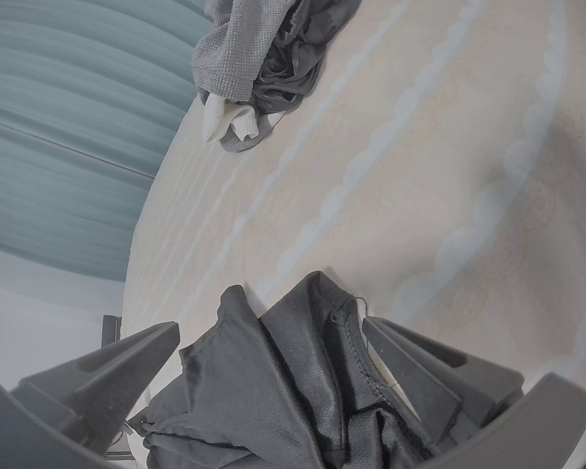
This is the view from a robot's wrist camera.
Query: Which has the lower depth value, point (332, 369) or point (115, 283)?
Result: point (332, 369)
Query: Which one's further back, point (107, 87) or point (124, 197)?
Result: point (124, 197)
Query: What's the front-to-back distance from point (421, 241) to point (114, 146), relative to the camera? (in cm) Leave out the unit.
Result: 92.1
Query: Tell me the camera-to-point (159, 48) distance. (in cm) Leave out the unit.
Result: 76.7
